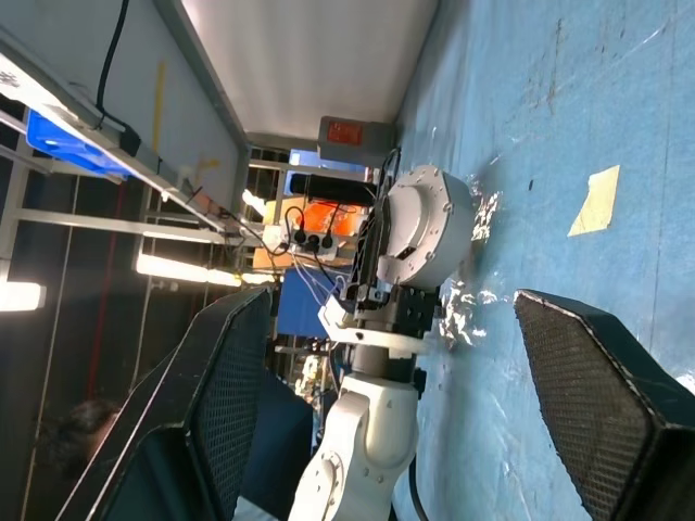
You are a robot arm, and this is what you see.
The spot at pixel 386,109 and the spot at pixel 206,427: which one is nearer to the camera?
Answer: The spot at pixel 206,427
The spot at pixel 367,306 and the spot at pixel 507,439: which one is nearer to the camera?
Answer: The spot at pixel 507,439
The spot at pixel 487,234 and the spot at pixel 503,469: which one is nearer to the camera?
Answer: The spot at pixel 503,469
I want to know how far the spot at pixel 392,457 is from the camera. A rough figure will do.
Answer: 11 inches
